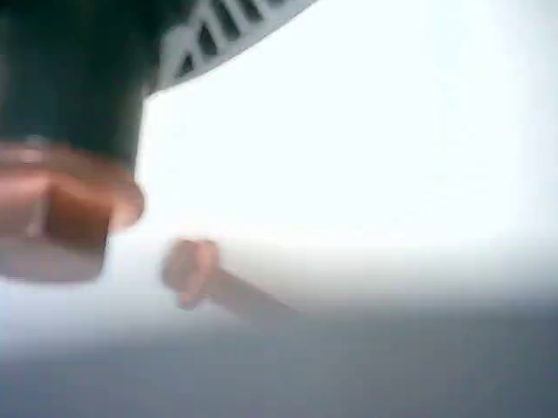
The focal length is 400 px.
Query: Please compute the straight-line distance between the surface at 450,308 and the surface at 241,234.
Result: approximately 135 mm
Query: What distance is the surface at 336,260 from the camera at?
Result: approximately 255 mm
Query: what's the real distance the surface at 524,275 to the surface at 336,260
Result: approximately 114 mm
